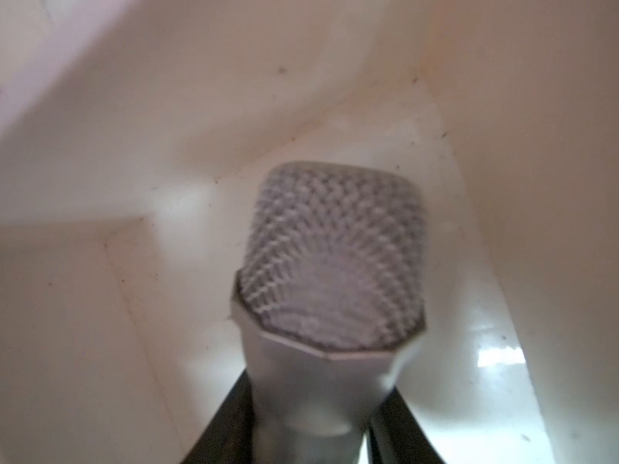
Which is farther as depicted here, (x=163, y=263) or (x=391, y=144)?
(x=163, y=263)

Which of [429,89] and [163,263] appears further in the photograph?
[163,263]

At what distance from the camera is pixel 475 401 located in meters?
0.10

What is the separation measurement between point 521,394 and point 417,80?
0.11 metres

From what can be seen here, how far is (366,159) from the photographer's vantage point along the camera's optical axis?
9.5cm

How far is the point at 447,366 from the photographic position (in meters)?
0.10

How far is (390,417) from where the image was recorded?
7.1cm

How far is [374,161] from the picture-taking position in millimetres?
94

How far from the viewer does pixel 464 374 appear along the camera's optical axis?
0.10 metres

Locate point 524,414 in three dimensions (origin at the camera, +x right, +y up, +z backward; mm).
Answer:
(76, -60, -92)

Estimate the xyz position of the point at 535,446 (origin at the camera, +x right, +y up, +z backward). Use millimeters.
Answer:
(80, -71, -92)

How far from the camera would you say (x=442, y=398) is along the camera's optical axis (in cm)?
10.0

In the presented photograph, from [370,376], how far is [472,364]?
0.06m

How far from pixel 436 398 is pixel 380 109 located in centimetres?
10.3

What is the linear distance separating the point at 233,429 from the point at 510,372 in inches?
3.69

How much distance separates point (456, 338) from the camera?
3.74 inches

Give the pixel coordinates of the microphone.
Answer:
(336, 261)

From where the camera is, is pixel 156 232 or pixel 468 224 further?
pixel 156 232
